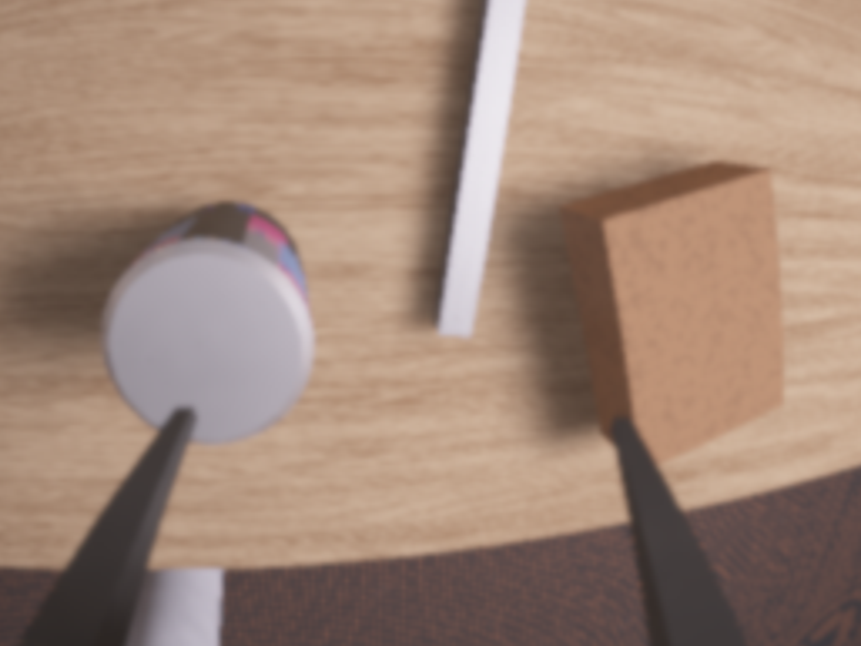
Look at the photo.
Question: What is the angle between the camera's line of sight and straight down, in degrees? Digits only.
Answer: 22

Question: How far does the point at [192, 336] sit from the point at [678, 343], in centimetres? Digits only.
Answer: 24

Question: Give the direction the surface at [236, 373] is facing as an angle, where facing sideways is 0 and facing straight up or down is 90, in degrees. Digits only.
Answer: 90

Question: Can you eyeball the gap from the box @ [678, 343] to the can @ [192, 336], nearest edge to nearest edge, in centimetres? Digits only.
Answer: 14

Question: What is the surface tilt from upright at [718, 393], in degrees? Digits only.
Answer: 90

